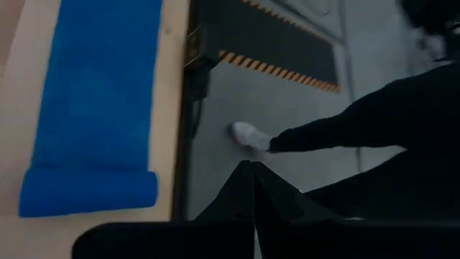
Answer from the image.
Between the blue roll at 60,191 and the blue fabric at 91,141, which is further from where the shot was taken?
blue fabric
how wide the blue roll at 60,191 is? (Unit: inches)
1.3
